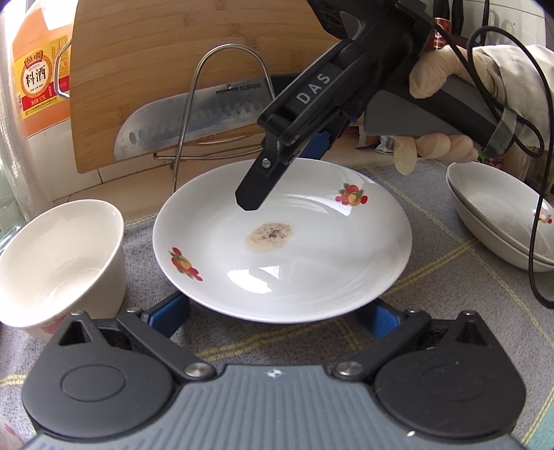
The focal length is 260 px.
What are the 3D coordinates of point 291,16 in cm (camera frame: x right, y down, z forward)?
(2.1, -25.8, 22.7)

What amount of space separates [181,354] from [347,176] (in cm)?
18.7

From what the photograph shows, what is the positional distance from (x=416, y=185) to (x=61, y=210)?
0.353 m

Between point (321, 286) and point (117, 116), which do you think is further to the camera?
point (117, 116)

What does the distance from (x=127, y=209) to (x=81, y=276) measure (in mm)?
107

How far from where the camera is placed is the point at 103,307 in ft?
0.375

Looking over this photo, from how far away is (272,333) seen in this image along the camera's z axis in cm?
13.6

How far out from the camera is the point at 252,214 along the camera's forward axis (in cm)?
20.4

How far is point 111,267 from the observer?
0.114 meters

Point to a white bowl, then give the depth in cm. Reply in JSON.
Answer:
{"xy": [59, 263], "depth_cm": 14.6}

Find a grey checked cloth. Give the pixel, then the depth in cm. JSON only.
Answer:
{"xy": [433, 287], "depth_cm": 15.5}

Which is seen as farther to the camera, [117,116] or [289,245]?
[117,116]

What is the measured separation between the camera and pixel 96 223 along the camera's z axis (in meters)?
0.151

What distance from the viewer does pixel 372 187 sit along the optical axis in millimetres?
193

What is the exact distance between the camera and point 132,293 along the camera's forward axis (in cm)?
15.7

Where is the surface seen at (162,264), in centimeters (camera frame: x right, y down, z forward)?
(-6.2, 1.8, 13.3)

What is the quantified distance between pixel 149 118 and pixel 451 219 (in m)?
0.314

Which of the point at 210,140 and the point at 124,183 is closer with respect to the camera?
the point at 210,140

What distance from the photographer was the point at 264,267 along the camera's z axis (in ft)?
0.539
